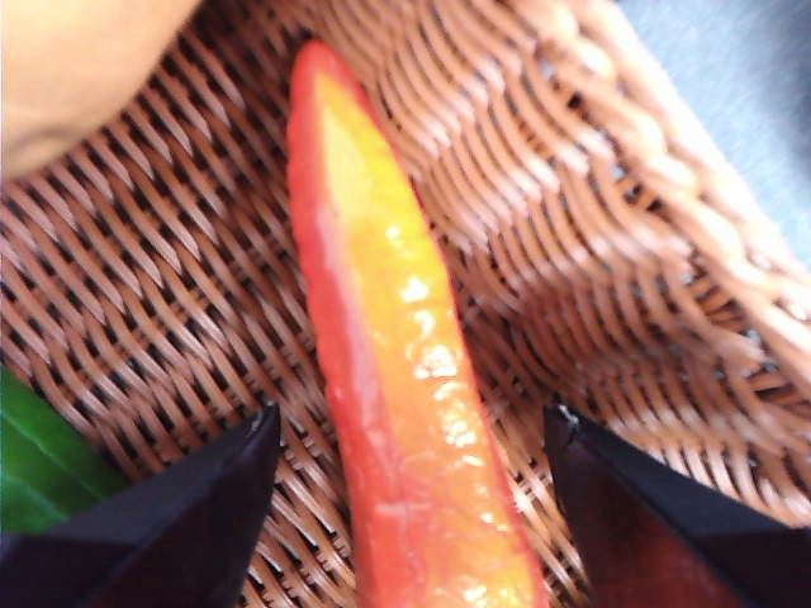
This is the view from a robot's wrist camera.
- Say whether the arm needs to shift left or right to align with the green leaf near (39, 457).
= left
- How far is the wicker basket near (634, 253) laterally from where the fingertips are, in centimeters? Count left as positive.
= -4.0
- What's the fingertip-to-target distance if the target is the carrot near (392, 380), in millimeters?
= 26
